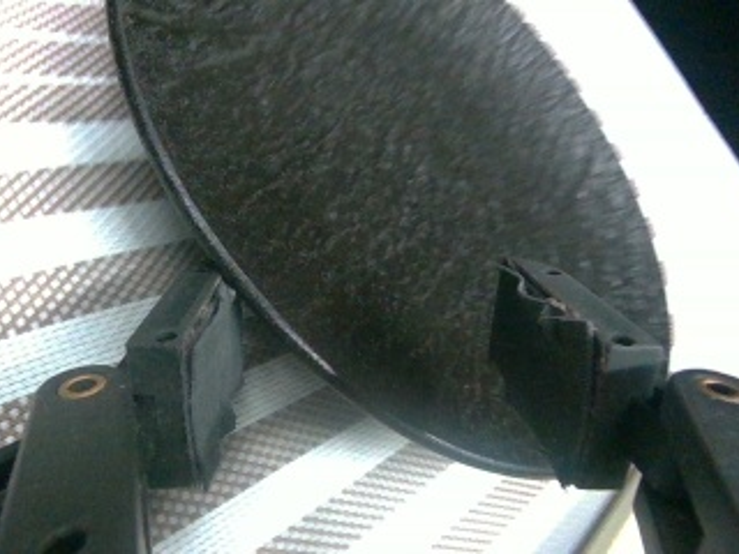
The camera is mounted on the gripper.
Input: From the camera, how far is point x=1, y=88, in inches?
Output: 4.0 in
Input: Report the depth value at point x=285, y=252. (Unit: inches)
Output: 4.0 in
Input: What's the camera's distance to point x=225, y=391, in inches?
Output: 3.3 in
